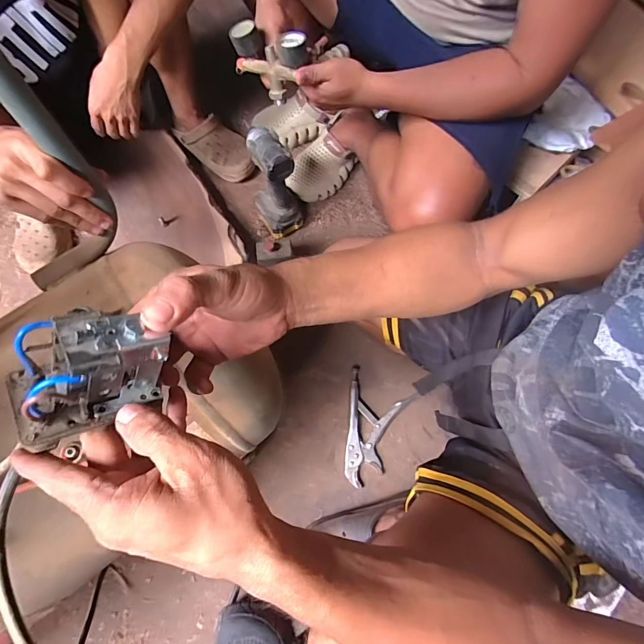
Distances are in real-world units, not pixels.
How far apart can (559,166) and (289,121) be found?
2.019 feet

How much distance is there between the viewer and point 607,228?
0.913 feet

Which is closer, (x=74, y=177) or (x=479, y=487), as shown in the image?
(x=74, y=177)

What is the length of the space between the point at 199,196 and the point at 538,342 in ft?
2.53

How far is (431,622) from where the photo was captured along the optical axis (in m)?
0.24

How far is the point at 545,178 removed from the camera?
742 mm

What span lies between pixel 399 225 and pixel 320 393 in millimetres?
377

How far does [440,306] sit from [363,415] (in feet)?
1.45

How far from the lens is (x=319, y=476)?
2.428 ft

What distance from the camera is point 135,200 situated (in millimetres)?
882

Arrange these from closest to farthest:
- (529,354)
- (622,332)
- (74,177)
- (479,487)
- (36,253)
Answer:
(622,332) → (74,177) → (479,487) → (529,354) → (36,253)

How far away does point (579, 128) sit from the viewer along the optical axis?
0.75 m

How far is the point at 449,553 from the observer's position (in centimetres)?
39.1

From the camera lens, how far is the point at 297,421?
0.78m

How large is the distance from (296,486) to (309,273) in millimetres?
549

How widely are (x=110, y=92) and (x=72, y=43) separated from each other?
16.9cm

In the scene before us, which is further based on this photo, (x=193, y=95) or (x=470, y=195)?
(x=193, y=95)

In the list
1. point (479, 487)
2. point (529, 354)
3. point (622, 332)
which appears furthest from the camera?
point (529, 354)

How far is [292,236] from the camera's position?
2.989 ft

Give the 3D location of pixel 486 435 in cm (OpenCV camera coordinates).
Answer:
(20.4, 14.0, 47.1)

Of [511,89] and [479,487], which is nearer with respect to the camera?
[479,487]

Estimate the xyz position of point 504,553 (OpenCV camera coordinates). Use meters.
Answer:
(0.183, 0.233, 0.383)

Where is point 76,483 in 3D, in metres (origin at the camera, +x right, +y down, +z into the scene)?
(-0.131, 0.087, 0.204)
